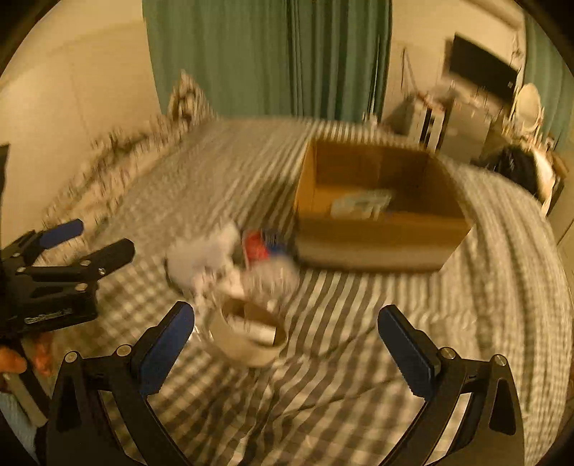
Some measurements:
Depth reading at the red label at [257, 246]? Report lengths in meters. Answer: I'd estimate 0.280 m.
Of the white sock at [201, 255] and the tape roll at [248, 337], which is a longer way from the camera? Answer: That would be the white sock.
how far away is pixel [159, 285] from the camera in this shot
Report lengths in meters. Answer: About 0.252 m.
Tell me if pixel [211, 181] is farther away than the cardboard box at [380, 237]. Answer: yes
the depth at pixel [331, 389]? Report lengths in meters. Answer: It's roughly 0.163 m from the lens.
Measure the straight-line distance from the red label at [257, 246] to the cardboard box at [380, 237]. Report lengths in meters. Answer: Looks like 0.150 m.
